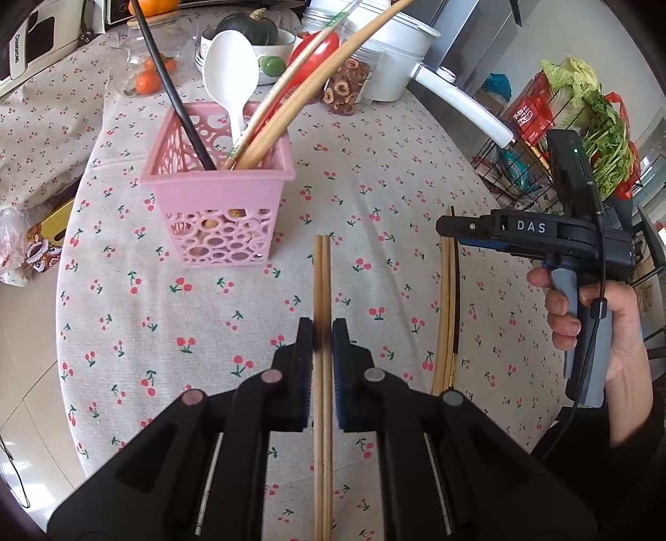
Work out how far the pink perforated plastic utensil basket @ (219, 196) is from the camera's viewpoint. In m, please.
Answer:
0.119
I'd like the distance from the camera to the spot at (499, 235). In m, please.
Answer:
0.137
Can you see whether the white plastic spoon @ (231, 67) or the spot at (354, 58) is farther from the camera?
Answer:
spot at (354, 58)
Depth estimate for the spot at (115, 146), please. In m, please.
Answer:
0.199
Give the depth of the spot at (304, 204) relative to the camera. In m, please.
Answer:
0.239
